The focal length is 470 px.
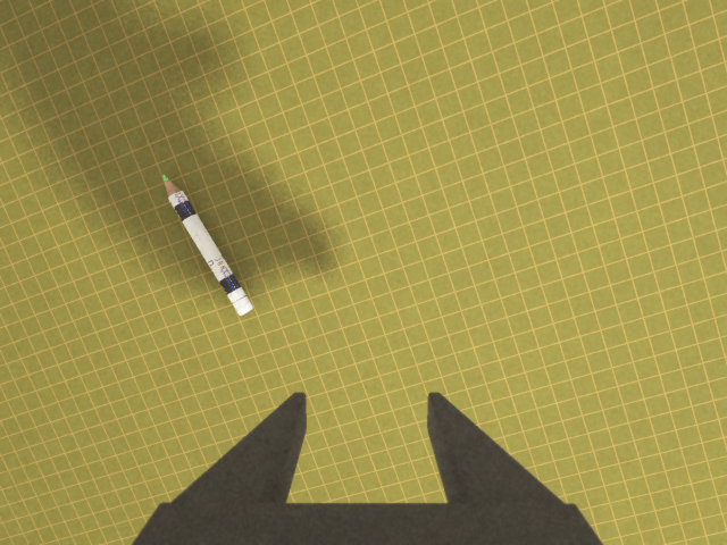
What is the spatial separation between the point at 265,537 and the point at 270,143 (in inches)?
10.51

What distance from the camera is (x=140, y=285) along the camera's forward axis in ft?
1.09

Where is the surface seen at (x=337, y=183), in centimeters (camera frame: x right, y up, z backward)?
(-1.7, 5.8, -30.6)

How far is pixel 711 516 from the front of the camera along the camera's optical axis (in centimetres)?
31.6

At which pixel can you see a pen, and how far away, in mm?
[208, 248], 312 mm

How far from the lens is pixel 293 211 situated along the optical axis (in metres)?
0.31

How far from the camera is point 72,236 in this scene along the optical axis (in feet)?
1.09

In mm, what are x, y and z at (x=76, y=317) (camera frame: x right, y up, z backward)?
(-209, -33, -342)

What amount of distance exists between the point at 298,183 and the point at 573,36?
0.19m

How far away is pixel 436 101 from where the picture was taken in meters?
0.29

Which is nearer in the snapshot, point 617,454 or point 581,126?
point 581,126

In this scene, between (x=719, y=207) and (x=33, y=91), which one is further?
(x=33, y=91)

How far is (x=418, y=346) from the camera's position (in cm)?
31.8

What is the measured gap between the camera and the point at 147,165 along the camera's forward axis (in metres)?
0.32

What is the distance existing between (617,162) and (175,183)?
0.931 ft

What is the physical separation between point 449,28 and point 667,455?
0.31 meters

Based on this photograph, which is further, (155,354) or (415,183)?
(155,354)

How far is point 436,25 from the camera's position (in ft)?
0.93
